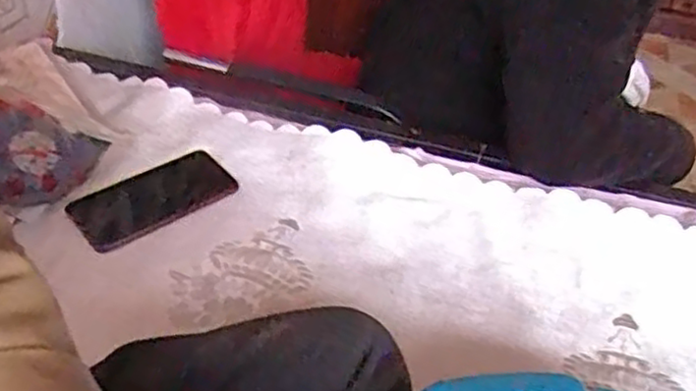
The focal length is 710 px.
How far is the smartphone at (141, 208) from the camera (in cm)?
73.8
